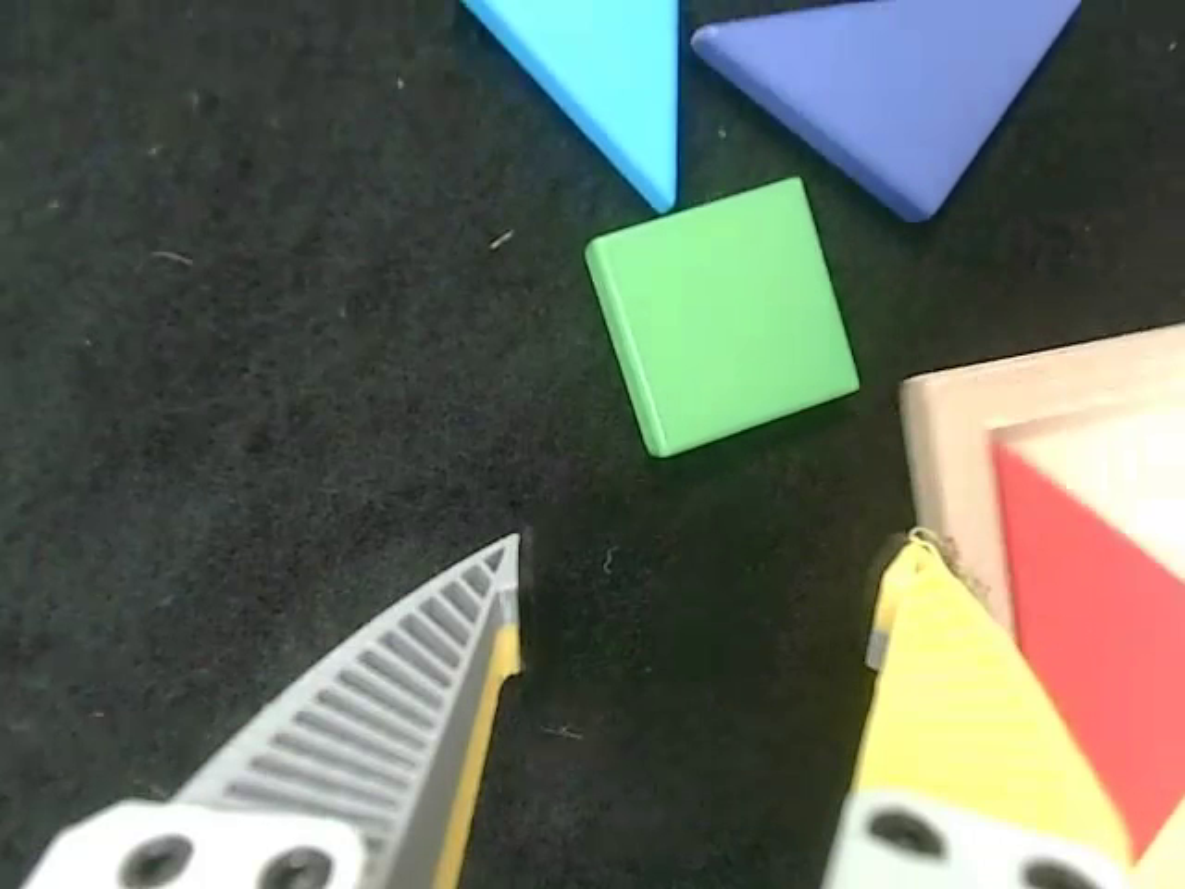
- Taking horizontal pixel position as a number rising toward the right, does the light blue triangle at (593, 67) score higher than the purple triangle at (891, 86)?
[a] no
[b] yes
- [a]
- If this image were projected onto a thin screen and watched from behind the screen, would the light blue triangle at (593, 67) appear to the left or right of the purple triangle at (891, 86)?
[a] left
[b] right
- [b]
